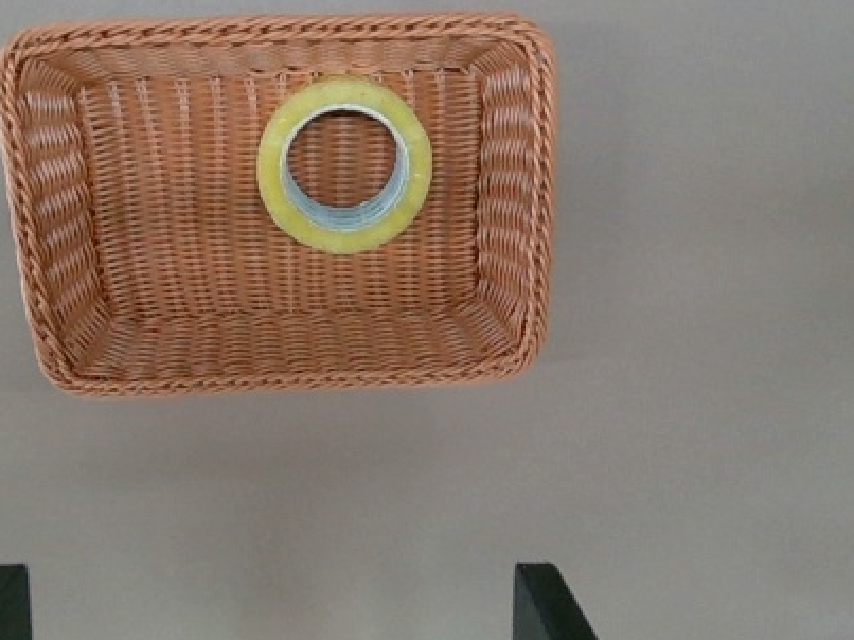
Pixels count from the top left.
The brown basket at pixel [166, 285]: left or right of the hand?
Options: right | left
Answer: left
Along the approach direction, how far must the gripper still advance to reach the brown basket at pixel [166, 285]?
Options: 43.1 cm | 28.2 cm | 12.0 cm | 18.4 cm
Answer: 43.1 cm
